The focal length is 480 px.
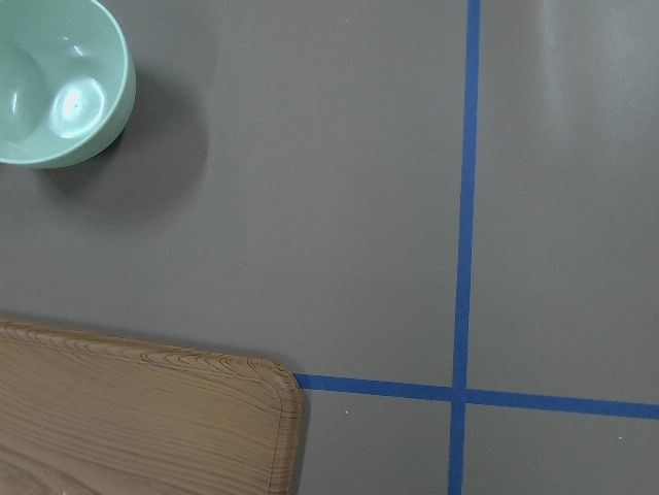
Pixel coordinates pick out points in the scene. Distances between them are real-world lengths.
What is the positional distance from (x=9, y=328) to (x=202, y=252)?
5.93 inches

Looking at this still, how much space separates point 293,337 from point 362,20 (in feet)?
0.854

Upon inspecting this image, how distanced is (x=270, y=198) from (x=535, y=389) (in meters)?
0.237

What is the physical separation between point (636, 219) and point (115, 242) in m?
0.392

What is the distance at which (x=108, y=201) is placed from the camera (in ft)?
1.224

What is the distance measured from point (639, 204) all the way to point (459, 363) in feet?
0.590

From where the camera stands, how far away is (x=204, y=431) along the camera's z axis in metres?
0.334

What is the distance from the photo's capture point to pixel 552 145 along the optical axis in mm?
365

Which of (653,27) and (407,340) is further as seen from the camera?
(653,27)

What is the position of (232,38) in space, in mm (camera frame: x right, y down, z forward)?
(-80, -174, 393)

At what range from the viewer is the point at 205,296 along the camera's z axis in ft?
1.172

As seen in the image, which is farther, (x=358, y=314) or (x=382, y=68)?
(x=382, y=68)

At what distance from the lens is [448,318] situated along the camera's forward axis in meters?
0.347

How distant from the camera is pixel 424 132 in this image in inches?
14.63

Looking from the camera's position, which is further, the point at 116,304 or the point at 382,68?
the point at 382,68

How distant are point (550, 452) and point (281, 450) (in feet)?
0.608

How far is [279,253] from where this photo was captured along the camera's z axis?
14.20 inches

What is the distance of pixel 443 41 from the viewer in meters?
0.385

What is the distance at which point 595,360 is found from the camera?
338mm

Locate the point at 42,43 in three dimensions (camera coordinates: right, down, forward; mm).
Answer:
(-225, -161, 373)

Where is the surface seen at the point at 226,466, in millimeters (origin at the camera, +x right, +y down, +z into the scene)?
(-72, 149, 329)
